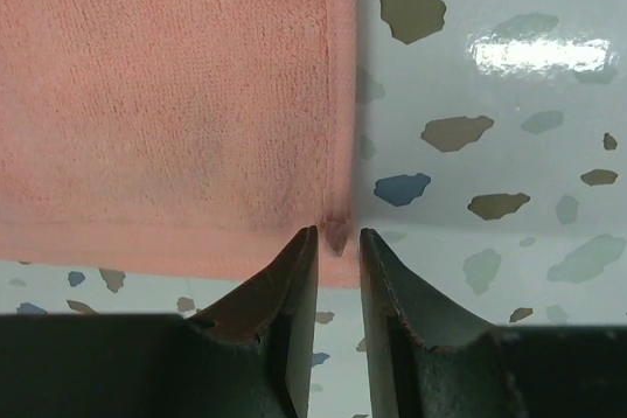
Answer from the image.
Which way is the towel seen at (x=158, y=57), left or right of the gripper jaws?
left

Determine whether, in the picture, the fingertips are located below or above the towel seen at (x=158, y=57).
below

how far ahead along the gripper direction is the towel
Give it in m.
0.037

